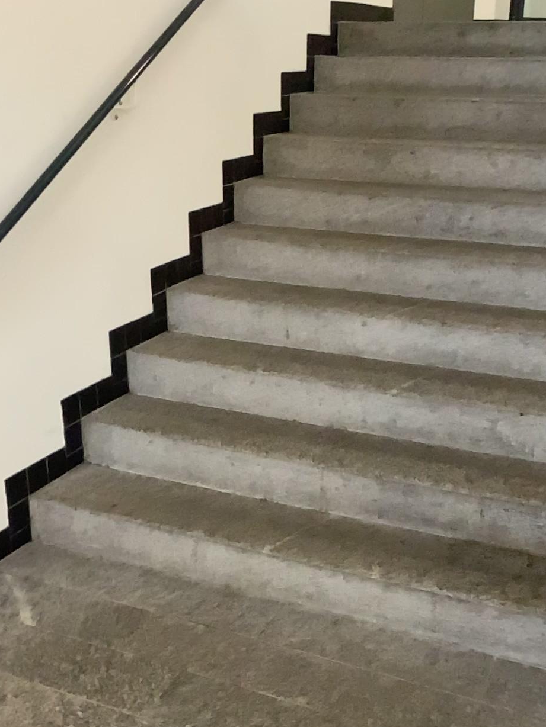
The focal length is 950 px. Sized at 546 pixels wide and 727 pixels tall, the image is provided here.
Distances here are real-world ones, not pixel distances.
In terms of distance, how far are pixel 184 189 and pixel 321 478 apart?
1.43m

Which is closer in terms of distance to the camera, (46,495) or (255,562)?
(255,562)

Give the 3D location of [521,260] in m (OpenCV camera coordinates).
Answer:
(0.90, -0.37, 3.48)

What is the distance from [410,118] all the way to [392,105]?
151mm

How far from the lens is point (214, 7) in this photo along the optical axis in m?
3.78

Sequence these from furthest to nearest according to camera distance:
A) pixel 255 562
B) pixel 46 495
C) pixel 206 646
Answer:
pixel 46 495, pixel 255 562, pixel 206 646

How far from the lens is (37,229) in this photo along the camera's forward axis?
289cm

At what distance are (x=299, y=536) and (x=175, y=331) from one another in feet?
3.67

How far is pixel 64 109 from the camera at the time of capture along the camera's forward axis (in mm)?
2953

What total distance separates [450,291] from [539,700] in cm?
159

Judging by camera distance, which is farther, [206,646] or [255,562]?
[255,562]

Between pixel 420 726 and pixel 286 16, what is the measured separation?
3.36 m

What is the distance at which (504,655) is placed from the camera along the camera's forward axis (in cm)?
241

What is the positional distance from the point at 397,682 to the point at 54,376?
149 cm

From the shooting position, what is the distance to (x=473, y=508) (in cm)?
272

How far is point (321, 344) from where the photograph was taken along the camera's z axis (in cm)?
332

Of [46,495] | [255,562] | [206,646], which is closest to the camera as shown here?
[206,646]

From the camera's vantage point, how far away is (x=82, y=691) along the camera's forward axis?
229cm

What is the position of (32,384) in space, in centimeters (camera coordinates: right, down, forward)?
(-76, 7, 299)

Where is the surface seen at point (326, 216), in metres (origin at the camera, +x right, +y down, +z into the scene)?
(0.21, -0.59, 3.87)

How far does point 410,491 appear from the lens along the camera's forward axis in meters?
2.81

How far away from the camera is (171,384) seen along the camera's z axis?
3.30m
